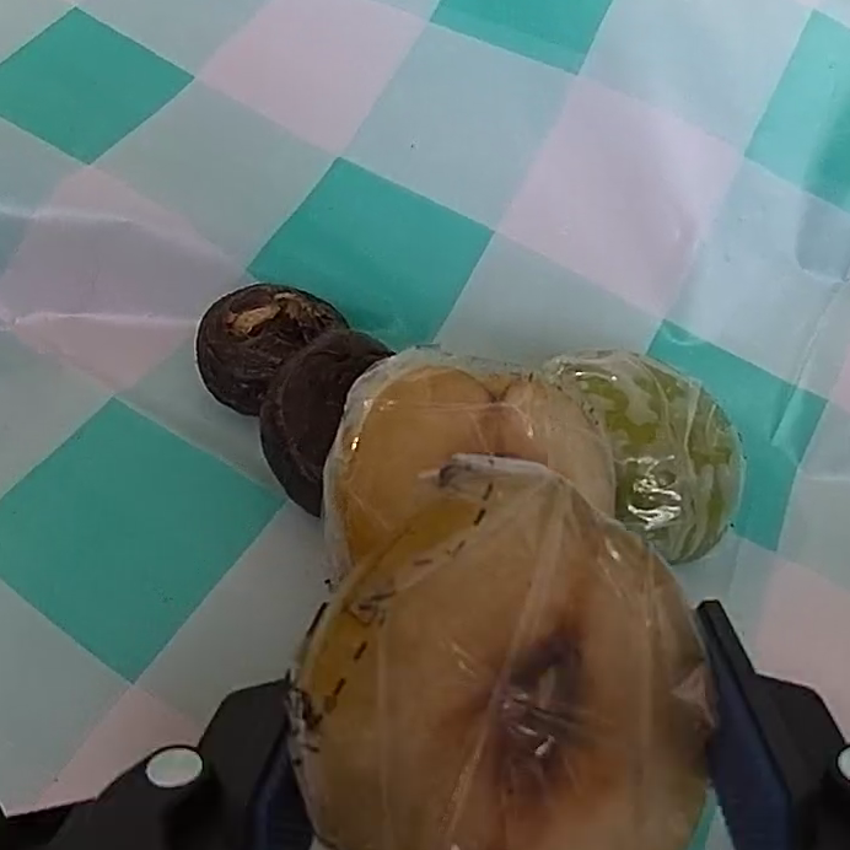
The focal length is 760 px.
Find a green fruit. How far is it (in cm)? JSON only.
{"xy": [674, 444], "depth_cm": 17.3}
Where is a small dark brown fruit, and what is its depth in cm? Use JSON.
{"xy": [258, 328], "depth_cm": 17.9}
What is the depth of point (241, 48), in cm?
22.0
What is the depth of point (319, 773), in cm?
8.2
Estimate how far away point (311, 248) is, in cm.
21.2
